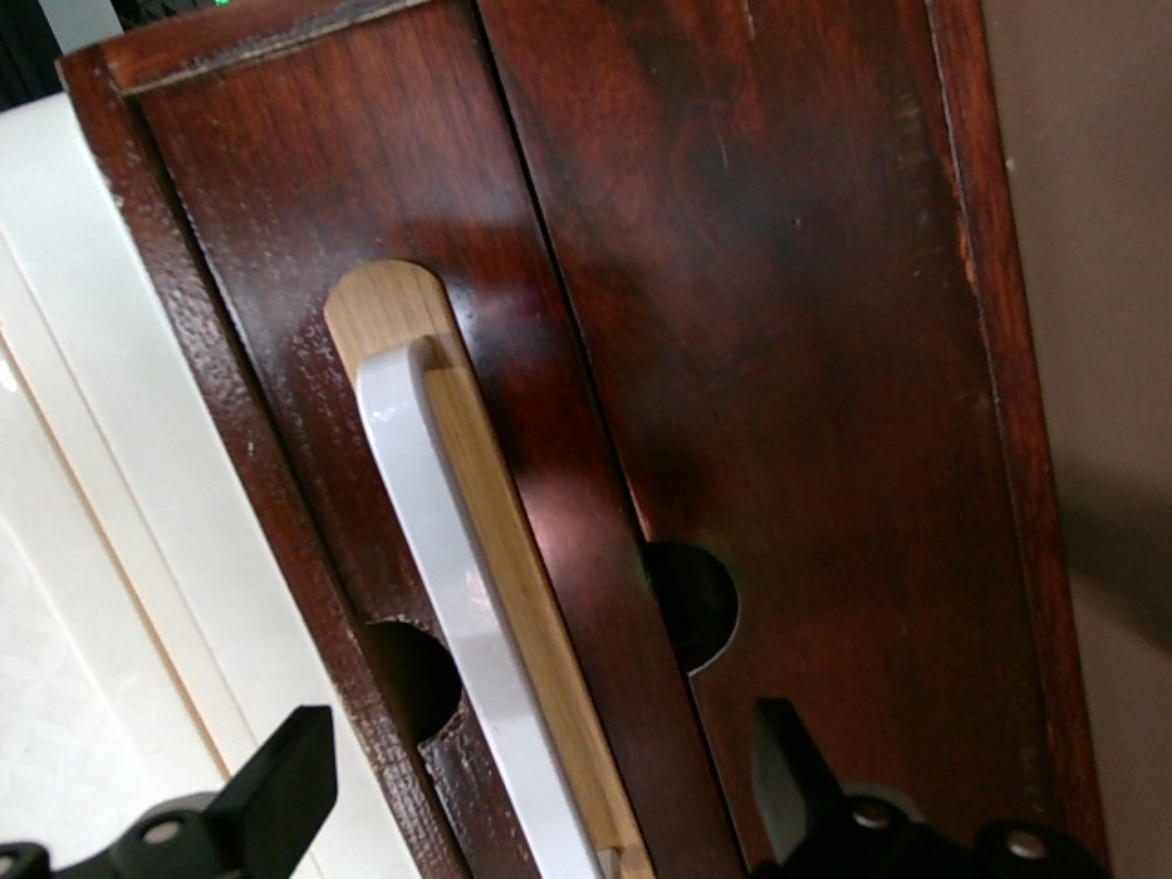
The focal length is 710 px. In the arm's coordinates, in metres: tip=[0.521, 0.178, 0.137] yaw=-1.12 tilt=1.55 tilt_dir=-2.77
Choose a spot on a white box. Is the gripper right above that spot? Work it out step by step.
White box: pixel (74, 550)
Spot straight below the gripper: (539, 677)
Gap right in the image: about -0.059 m
Gap up in the image: about -0.025 m, after correcting for the viewing angle (in raw pixels, the point is above the landing spot)
Image right, in the arm's axes = (cos(yaw), sin(yaw)) = (cos(-1.12), sin(-1.12)) = (0.436, -0.900)
Image up, in the arm's axes = (-sin(yaw), cos(yaw)) = (0.900, 0.436)
Move = gap right * image right + gap up * image up = -0.059 * (0.436, -0.900) + (-0.025) * (0.900, 0.436) = (-0.048, 0.042) m
Goal = tip + move = (0.521, 0.178) + (-0.048, 0.042) = (0.473, 0.220) m
Length of the move = sqrt((-0.048)^2 + 0.042^2) = 0.064 m
Lined up (within 0.02 m)? 0.064 >= 0.02, so no
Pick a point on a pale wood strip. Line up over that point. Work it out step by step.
Pale wood strip: pixel (531, 623)
Spot straight below the gripper: (539, 677)
Gap right in the image: about -0.007 m
Gap up in the image: about -0.021 m, after correcting for the viewing angle (in raw pixels, the point is above the landing spot)
Image right, in the arm's axes = (cos(yaw), sin(yaw)) = (cos(-1.12), sin(-1.12)) = (0.436, -0.900)
Image up, in the arm's axes = (-sin(yaw), cos(yaw)) = (0.900, 0.436)
Move = gap right * image right + gap up * image up = -0.007 * (0.436, -0.900) + (-0.021) * (0.900, 0.436) = (-0.022, -0.003) m
Goal = tip + move = (0.521, 0.178) + (-0.022, -0.003) = (0.499, 0.175) m
Length of the move = sqrt((-0.022)^2 + (-0.003)^2) = 0.022 m
Already lined up (within 0.02 m)? 0.022 >= 0.02, so no
